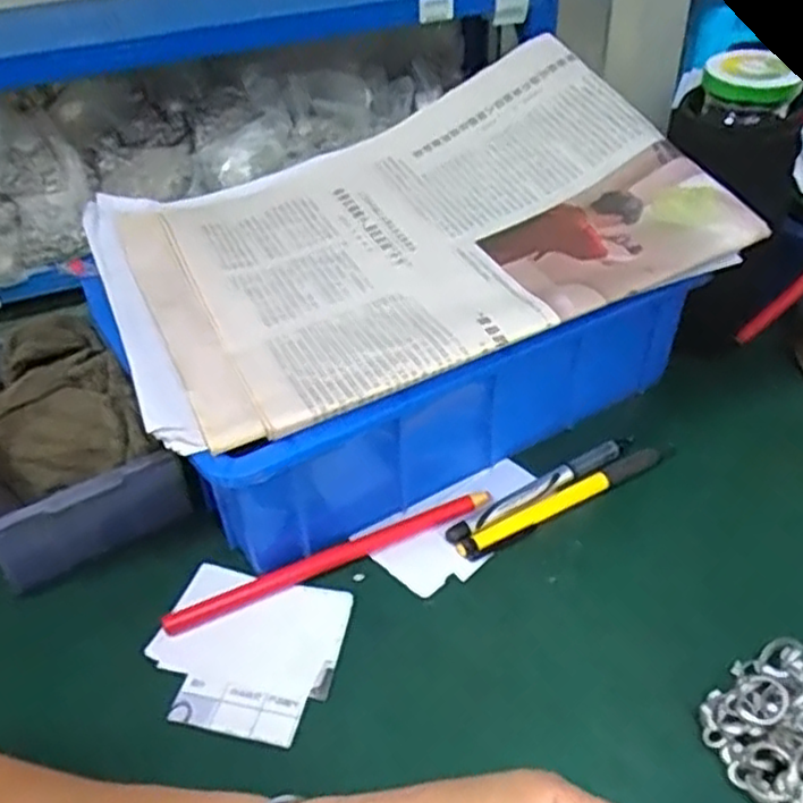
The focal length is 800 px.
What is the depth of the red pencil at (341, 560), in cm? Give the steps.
Edges: (161, 628), (490, 493)
Physical span across the view ~ 17.2 cm
Span in pixels = sqrt((490 - 161)**2 + (628 - 493)**2) = 356 px
Depth = focal length * physical span / span in pixels = 800 * 17.2 / 356 = 38.7 cm
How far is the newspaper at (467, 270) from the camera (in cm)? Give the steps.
Edges: (145, 428), (755, 212)
Physical span across the view ~ 33.8 cm
Span in pixels = sqrt((755 - 145)**2 + (428 - 212)**2) = 647 px
Depth = focal length * physical span / span in pixels = 800 * 33.8 / 647 = 41.8 cm
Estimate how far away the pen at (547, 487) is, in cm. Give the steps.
Edges: (445, 537), (630, 440)
Physical span across the view ~ 10.9 cm
Span in pixels = sqrt((630 - 445)**2 + (537 - 440)**2) = 209 px
Depth = focal length * physical span / span in pixels = 800 * 10.9 / 209 = 41.7 cm
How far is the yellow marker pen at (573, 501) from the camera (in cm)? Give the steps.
Edges: (459, 553), (664, 449)
Physical span across the view ~ 11.9 cm
Span in pixels = sqrt((664 - 459)**2 + (553 - 449)**2) = 230 px
Depth = focal length * physical span / span in pixels = 800 * 11.9 / 230 = 41.4 cm
